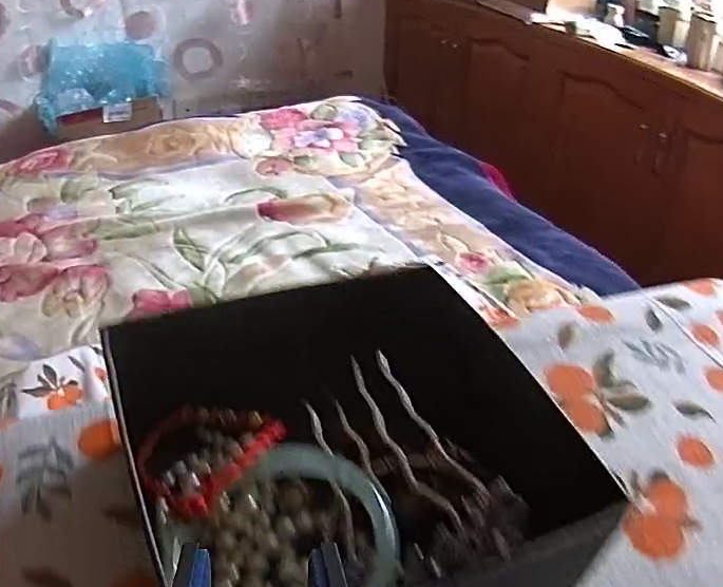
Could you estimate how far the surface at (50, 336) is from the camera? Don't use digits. seventy-three centimetres
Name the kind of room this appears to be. A bedroom
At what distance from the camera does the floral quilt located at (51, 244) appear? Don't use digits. ninety-two centimetres
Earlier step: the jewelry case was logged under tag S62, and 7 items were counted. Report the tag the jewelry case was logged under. S62
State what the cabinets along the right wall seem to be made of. Wood
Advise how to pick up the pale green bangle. Grip its rim gently and avoid dropping it
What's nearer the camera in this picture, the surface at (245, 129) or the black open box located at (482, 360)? the black open box located at (482, 360)
